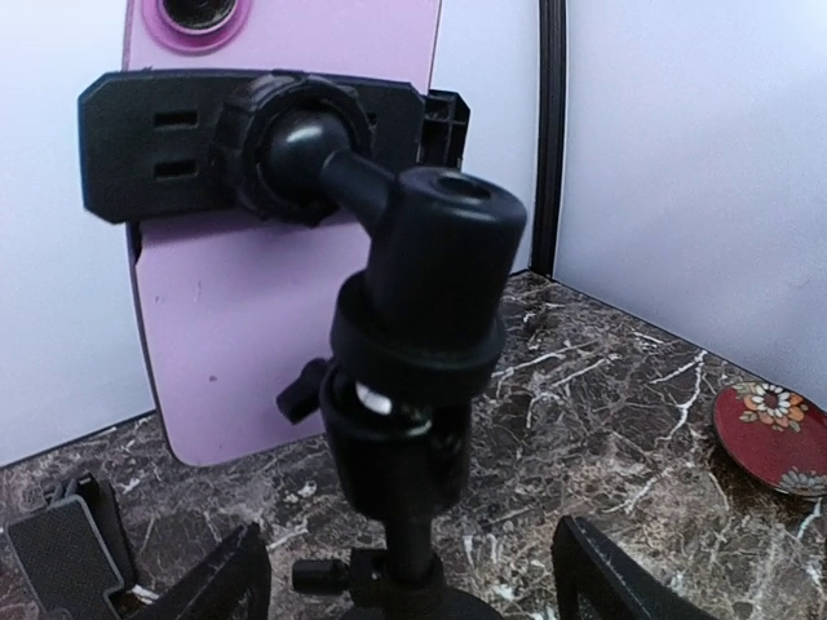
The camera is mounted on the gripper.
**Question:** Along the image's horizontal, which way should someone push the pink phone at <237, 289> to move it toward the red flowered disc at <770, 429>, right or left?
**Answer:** Right

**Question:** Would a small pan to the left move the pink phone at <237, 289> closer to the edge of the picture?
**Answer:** No

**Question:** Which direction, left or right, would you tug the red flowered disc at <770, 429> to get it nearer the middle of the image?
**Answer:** Left

